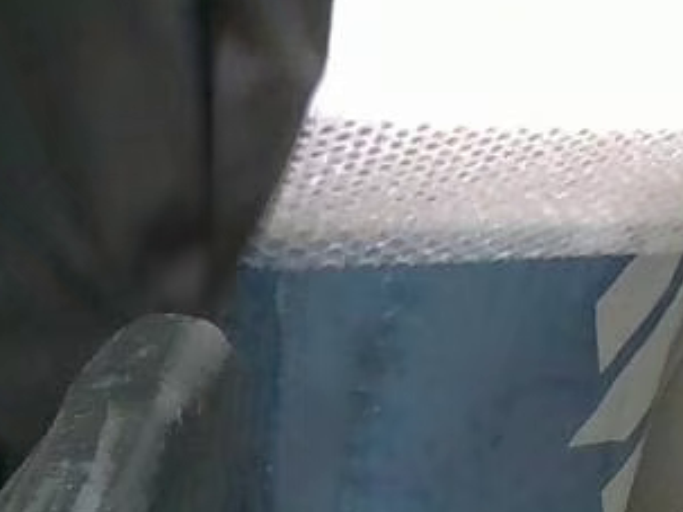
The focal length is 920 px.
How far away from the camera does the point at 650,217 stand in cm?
42.6

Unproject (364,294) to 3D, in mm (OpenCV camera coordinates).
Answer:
(10, 17, 409)

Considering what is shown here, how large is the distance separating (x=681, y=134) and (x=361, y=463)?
8.59 inches

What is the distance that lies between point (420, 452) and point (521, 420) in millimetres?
56

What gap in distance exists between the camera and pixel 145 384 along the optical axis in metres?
0.078

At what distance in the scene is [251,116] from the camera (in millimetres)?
254

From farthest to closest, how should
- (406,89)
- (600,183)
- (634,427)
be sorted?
(634,427) > (600,183) > (406,89)

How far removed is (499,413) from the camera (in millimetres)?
462

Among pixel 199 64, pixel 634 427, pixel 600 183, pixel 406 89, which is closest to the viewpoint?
pixel 199 64

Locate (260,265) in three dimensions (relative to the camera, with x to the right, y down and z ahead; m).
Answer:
(-0.034, 0.004, 0.374)

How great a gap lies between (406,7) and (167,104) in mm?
106

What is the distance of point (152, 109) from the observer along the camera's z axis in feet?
0.799

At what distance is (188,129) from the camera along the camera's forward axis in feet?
0.819

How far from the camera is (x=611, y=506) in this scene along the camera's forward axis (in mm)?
515

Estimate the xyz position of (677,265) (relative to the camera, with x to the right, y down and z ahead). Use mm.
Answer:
(174, 5, 461)

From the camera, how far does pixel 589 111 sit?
1.202 ft

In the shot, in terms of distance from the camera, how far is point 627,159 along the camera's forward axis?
39.0cm

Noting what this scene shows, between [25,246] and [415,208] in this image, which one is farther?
[415,208]

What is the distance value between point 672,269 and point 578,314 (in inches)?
2.30

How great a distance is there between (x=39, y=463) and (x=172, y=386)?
13 millimetres

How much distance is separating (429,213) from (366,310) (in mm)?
56

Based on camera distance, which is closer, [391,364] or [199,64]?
[199,64]

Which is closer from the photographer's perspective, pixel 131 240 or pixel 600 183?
pixel 131 240
